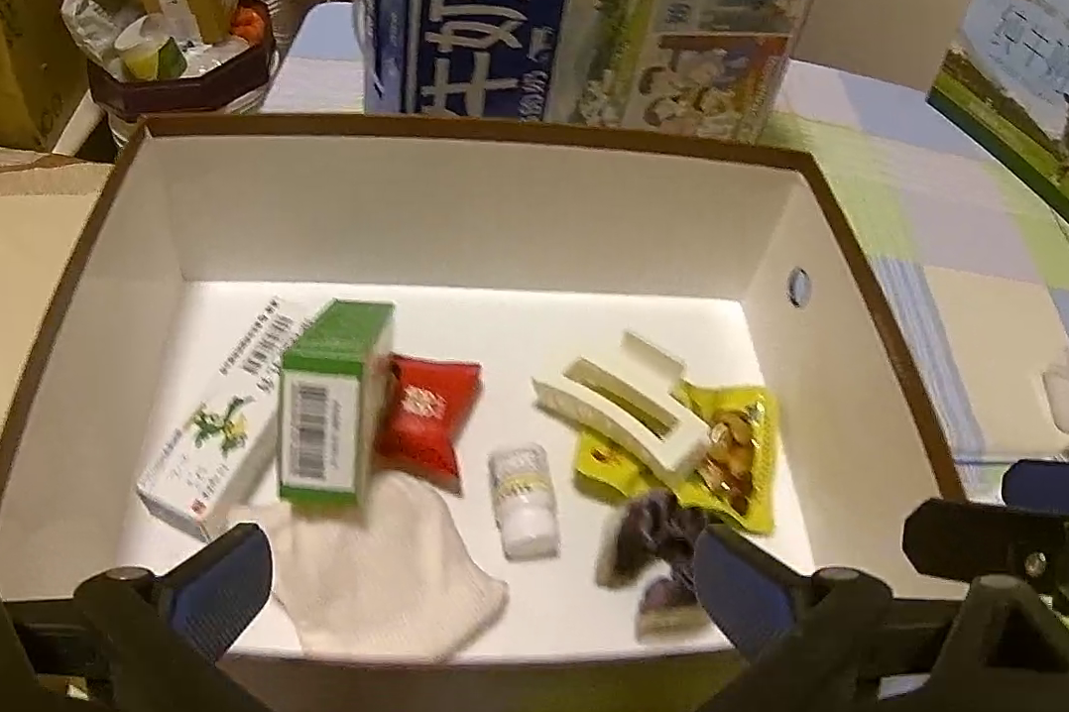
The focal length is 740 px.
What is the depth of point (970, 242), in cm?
51.1
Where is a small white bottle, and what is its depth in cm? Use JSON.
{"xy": [525, 502], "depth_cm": 31.7}
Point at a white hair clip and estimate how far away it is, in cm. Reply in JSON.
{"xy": [627, 411], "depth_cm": 35.0}
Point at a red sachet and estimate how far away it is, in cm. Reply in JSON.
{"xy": [425, 415], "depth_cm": 33.9}
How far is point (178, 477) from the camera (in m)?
0.301
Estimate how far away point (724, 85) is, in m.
0.461
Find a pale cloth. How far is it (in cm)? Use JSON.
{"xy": [384, 589], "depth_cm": 27.2}
